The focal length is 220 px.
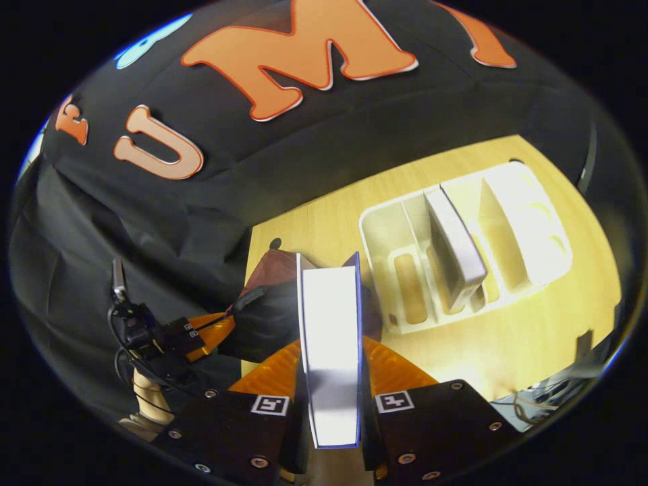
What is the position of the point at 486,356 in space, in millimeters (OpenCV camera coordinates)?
(356, 278, 305)

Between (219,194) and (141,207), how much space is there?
1.062ft

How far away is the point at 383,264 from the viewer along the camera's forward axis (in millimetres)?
469

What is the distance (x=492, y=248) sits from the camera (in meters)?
0.388

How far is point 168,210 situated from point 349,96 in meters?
0.699

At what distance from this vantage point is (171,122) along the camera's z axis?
1.059 feet

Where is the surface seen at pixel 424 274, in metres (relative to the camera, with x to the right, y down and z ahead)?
(0.236, 0.083, 0.467)

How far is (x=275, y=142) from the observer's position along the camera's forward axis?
0.469 m

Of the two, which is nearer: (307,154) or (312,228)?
(307,154)

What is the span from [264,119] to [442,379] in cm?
76.0

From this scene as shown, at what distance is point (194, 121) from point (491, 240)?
0.736m

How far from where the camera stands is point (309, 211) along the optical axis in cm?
76.7

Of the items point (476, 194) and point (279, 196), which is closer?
point (476, 194)

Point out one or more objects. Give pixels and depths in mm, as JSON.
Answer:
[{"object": "white bookshelf", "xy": [465, 256], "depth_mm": 239}, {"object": "white-edged book", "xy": [331, 337], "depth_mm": 112}]

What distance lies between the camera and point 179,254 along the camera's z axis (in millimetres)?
817

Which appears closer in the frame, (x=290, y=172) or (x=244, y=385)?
(x=244, y=385)

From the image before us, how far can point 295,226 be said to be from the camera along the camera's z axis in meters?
0.768

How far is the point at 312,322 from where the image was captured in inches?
4.58
